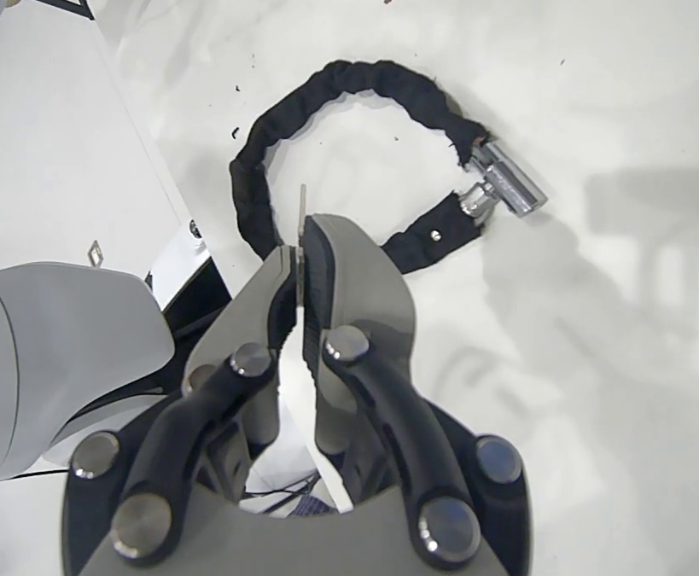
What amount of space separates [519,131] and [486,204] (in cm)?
5.0

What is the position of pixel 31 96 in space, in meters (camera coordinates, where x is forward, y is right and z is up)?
(2.212, -1.993, 1.185)

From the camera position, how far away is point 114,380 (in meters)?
0.450

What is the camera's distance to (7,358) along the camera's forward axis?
0.361 metres

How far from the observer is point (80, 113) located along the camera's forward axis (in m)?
1.896

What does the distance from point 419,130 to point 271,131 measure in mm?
134

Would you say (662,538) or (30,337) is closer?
(662,538)

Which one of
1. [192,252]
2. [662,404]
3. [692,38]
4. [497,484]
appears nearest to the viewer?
[497,484]

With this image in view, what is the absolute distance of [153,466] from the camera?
64mm

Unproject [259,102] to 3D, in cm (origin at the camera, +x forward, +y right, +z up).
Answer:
(36.4, -8.6, 17.4)

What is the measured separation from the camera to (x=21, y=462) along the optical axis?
1.291 ft

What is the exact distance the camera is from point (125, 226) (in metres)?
1.766

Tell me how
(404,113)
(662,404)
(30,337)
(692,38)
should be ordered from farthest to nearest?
(30,337) → (404,113) → (662,404) → (692,38)

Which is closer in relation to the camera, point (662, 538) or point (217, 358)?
point (217, 358)

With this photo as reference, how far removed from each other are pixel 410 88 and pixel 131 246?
1812 mm

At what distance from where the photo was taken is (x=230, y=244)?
41.2 centimetres

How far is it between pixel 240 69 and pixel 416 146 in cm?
20.8

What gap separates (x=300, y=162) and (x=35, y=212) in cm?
275.7

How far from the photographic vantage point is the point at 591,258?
0.799 ft

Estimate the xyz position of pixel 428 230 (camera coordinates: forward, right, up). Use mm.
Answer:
(281, 52, 39)

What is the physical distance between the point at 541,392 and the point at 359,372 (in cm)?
22.7

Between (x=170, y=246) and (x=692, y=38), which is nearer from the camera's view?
(x=692, y=38)

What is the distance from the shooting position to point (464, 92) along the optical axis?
0.266 metres
